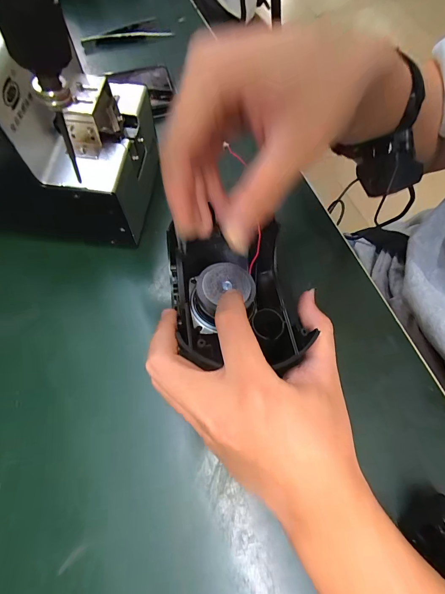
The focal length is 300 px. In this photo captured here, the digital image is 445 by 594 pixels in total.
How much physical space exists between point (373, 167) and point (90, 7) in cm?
51.6

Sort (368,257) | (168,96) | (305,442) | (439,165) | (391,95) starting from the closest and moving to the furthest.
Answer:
(305,442)
(391,95)
(439,165)
(168,96)
(368,257)

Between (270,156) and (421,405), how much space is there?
0.22 meters

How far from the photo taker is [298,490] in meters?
0.15

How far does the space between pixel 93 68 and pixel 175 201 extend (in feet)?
1.38

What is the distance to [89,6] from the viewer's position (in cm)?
46.2

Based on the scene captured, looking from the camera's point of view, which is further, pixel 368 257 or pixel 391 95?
pixel 368 257

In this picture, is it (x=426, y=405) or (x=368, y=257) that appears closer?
(x=426, y=405)

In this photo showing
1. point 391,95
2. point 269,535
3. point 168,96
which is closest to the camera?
point 269,535

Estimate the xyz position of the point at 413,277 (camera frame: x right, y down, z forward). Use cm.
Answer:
(19.5, -2.0, 30.9)

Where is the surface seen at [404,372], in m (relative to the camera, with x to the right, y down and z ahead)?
(0.150, 0.062, 0.249)

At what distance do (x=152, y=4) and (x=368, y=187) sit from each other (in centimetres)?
53.8

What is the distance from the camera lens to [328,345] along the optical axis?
196 millimetres

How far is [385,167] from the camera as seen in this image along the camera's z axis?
243 mm

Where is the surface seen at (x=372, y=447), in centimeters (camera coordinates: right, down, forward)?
(10.8, 10.9, 21.8)

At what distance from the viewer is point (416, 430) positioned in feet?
0.74

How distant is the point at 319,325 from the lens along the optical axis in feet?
0.66

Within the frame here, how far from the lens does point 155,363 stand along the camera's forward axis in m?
0.16

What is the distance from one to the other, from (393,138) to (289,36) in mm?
135

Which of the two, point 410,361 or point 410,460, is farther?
point 410,361

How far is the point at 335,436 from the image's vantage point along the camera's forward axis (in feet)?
0.54

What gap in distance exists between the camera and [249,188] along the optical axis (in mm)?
159

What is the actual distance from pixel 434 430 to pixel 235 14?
1.06m
